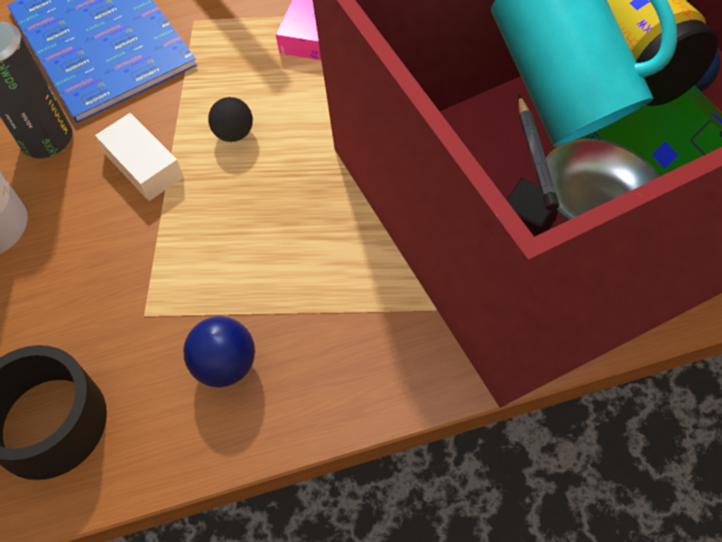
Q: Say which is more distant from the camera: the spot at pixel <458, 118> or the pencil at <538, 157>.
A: the spot at pixel <458, 118>
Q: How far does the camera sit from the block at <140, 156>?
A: 78.4 cm
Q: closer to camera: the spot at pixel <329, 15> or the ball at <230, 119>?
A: the spot at pixel <329, 15>
